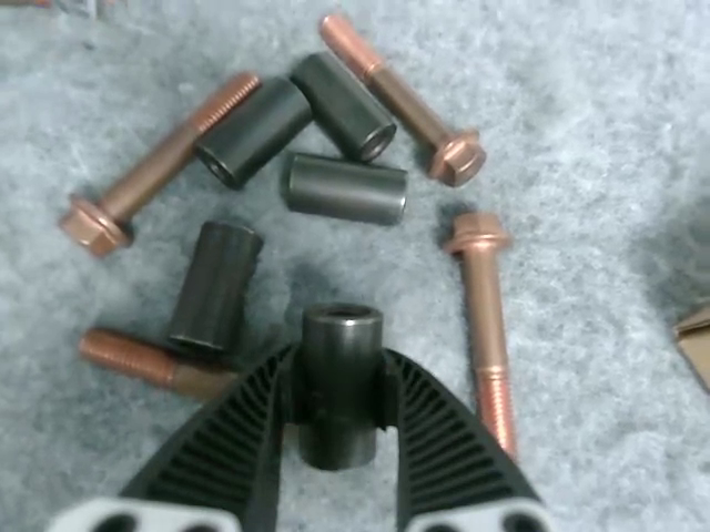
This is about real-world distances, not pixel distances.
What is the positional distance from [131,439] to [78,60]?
0.396 ft

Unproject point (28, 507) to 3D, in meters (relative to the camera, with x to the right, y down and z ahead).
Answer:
(-0.085, 0.060, 0.124)

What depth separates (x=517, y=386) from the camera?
14.5 centimetres

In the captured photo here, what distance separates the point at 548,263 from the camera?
0.519 ft

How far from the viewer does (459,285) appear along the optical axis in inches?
6.02

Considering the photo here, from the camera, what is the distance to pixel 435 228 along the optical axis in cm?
15.8

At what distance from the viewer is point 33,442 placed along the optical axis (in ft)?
0.42

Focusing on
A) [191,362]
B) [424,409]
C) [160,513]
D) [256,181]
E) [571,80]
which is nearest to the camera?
[160,513]

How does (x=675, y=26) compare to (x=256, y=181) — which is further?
(x=675, y=26)

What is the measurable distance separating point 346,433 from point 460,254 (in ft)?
0.22

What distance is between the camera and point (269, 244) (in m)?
0.15

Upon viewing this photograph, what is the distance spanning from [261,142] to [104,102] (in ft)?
0.18

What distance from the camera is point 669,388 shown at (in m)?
0.15

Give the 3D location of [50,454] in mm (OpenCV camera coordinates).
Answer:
(-81, 48, 128)

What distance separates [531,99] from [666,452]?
120 millimetres

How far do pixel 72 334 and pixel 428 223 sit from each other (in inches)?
4.22

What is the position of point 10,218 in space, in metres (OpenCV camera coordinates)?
(-0.104, -0.014, 0.145)

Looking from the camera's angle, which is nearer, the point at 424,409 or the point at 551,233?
the point at 424,409

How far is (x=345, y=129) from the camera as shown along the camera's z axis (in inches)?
6.01

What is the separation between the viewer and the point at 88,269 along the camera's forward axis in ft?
0.47

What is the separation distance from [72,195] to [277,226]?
0.06m

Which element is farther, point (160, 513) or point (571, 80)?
point (571, 80)

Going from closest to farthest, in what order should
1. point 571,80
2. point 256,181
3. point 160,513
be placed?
1. point 160,513
2. point 256,181
3. point 571,80
